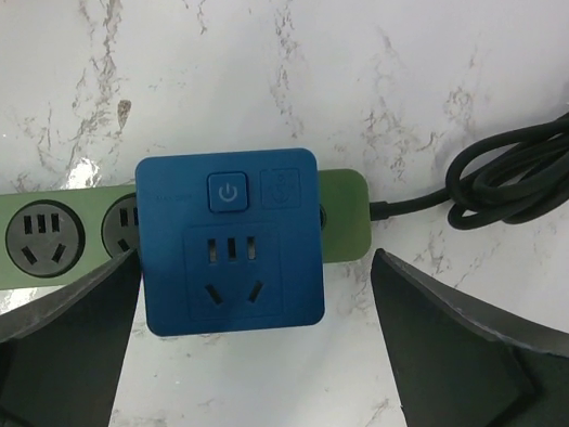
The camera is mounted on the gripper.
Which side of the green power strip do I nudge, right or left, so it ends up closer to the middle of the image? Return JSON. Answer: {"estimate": "left"}
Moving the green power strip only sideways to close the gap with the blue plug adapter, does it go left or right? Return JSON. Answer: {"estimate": "right"}
